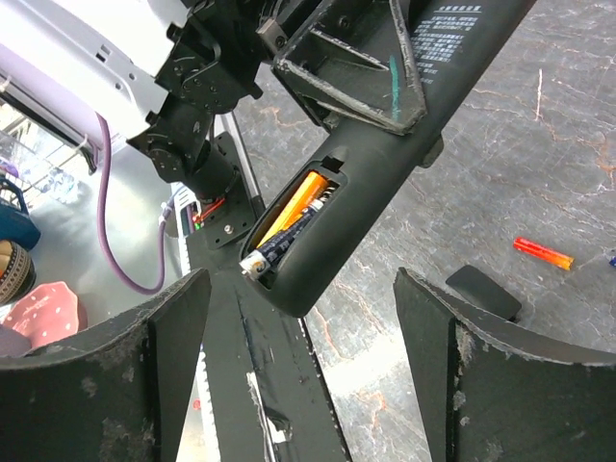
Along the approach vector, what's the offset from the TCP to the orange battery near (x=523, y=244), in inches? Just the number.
4.0
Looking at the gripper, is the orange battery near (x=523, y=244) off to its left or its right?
right
